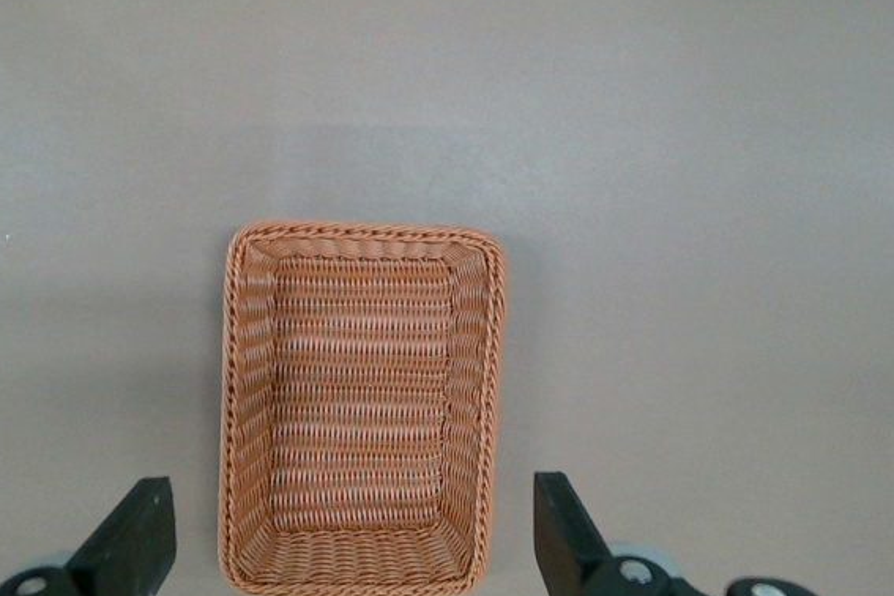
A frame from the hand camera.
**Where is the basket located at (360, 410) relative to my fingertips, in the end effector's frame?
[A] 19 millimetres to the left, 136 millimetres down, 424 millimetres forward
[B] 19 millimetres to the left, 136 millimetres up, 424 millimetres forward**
A

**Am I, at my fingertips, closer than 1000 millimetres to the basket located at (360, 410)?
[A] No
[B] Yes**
B

